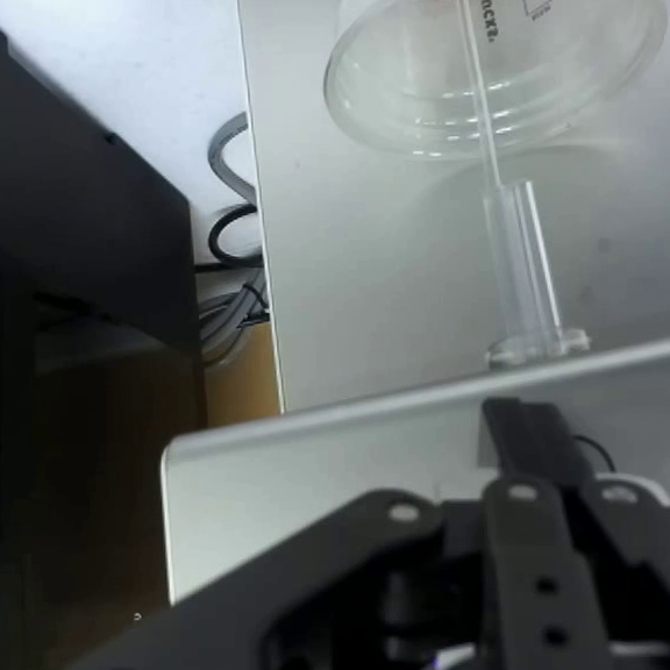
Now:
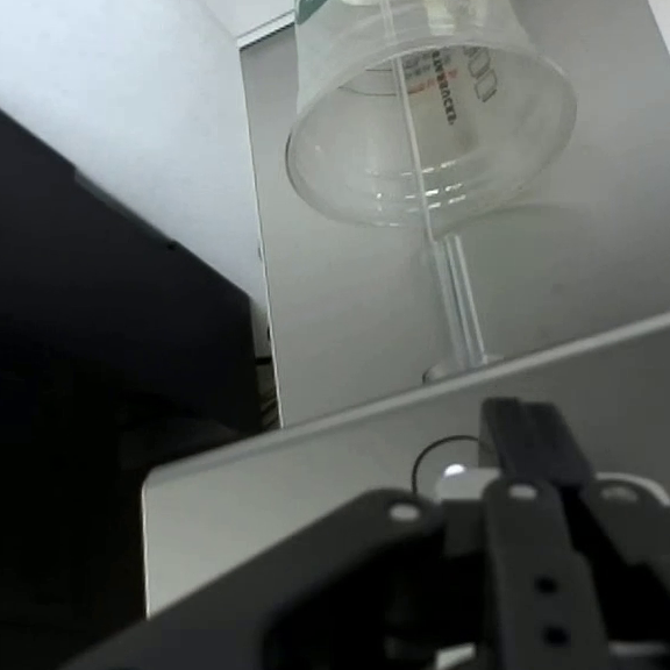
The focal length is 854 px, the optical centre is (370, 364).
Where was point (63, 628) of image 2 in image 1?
[2, 575]
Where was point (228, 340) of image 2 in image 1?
[167, 248]
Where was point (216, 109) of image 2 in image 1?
out of view
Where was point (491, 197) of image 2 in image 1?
[537, 132]
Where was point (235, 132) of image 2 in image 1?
[202, 15]
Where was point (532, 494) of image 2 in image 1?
on the gripper
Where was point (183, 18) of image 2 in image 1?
out of view
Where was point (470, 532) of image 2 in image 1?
on the gripper
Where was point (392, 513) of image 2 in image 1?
on the gripper
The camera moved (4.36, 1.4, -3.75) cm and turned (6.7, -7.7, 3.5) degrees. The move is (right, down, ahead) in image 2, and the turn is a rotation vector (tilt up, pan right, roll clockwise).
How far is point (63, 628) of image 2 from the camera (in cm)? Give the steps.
In image 1: (2, 575)
Lens distortion: small
Without the rotation = (2, 575) rotated by (-6.7, 7.7, -3.5) degrees = (137, 691)
Disparity in x = 137 - 63 = 74 px
Pixels from centre = 137 - 370 = -233 px
Depth = (focal length × move right - pixels from centre × move ahead) / disparity = (854 × 4.36 - (-233) × (-3.75)) / 74 = (3723.44 - 873.75) / 74 = 2849.69 / 74 = 38.5 cm
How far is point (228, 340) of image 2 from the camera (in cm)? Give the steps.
In image 1: (167, 248)
Lens distortion: small
Without the rotation = (167, 248) rotated by (-6.7, 7.7, -3.5) degrees = (283, 359)
Disparity in x = 283 - 228 = 55 px
Pixels from centre = 283 - 370 = -87 px
Depth = (focal length × move right - pixels from centre × move ahead) / disparity = (854 × 4.36 - (-87) × (-3.75)) / 55 = (3723.44 - 326.25) / 55 = 3397.19 / 55 = 61.8 cm
